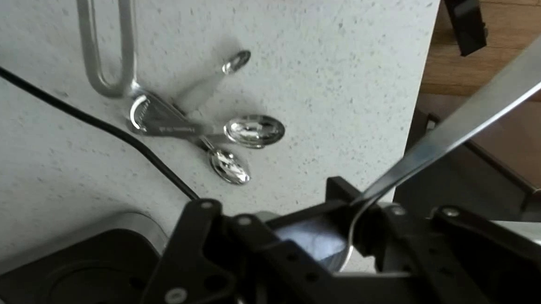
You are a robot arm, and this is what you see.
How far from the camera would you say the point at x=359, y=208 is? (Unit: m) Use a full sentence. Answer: The estimated depth of the point at x=359, y=208 from the camera is 0.144 metres.
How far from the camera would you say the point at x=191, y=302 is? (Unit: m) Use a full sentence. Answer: The estimated depth of the point at x=191, y=302 from the camera is 0.082 metres.
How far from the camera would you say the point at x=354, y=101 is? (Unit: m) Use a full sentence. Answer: The estimated depth of the point at x=354, y=101 from the camera is 0.307 metres.
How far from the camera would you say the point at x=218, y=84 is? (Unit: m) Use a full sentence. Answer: The estimated depth of the point at x=218, y=84 from the camera is 0.299 metres.
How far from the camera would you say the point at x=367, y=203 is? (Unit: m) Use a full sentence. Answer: The estimated depth of the point at x=367, y=203 from the camera is 0.142 metres.
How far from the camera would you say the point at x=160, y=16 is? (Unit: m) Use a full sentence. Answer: The estimated depth of the point at x=160, y=16 from the camera is 0.277 metres.
